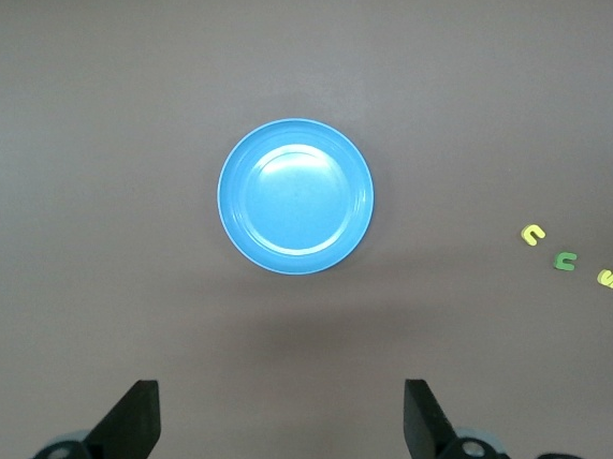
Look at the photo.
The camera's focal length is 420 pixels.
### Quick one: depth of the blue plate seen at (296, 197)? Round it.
That's 21 inches.

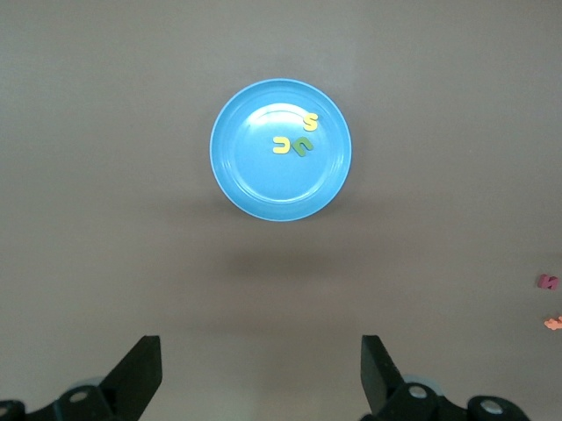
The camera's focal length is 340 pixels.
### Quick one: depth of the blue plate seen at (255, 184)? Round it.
That's 20 inches.

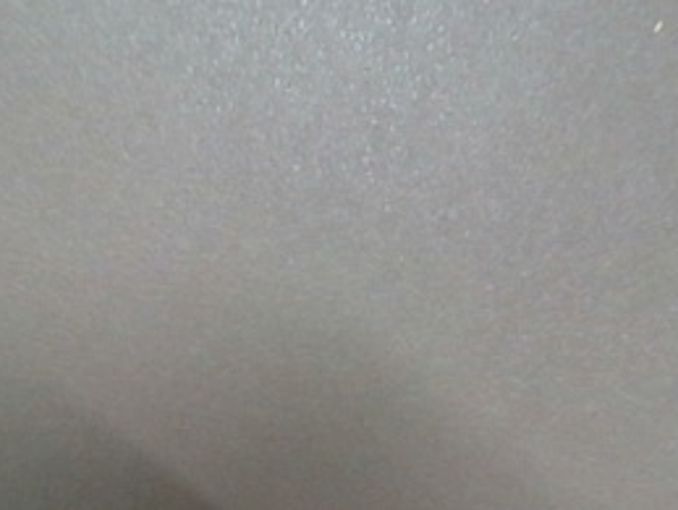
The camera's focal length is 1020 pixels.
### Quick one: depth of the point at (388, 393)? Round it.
That's 6 inches.

